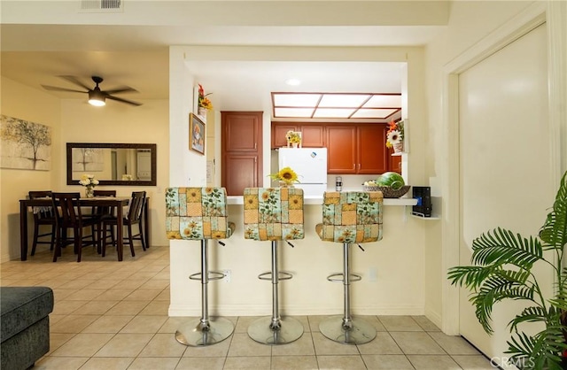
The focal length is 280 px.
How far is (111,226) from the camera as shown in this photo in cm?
440

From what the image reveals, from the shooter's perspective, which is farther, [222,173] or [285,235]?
[222,173]

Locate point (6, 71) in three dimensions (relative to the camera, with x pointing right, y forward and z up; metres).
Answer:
(-3.48, 3.55, 1.43)

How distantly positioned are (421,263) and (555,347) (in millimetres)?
1417

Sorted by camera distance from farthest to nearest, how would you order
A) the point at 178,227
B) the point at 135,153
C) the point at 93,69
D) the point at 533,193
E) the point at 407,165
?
the point at 135,153 > the point at 93,69 > the point at 407,165 > the point at 178,227 > the point at 533,193

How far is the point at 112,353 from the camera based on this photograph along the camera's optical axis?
180 cm

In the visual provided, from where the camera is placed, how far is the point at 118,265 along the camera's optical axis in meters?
3.67

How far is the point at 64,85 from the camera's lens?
404 cm

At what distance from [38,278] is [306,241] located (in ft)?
10.3

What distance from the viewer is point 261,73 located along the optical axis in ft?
8.50

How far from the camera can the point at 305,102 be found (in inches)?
144

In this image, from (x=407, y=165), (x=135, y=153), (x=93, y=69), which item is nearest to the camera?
(x=407, y=165)

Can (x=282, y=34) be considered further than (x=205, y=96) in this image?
No

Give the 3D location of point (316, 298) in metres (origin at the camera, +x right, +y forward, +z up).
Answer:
(0.27, 2.33, -0.94)

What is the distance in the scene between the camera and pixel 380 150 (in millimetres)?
4879

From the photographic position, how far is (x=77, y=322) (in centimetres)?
220

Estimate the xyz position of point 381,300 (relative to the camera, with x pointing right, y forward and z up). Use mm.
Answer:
(810, 2336, -957)

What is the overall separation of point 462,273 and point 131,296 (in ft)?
9.10

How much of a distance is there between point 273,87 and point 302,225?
1.76m

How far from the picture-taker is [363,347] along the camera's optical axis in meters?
1.87

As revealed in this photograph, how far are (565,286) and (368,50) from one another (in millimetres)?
2001

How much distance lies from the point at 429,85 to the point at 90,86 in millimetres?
4289

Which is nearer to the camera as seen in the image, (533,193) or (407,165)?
(533,193)
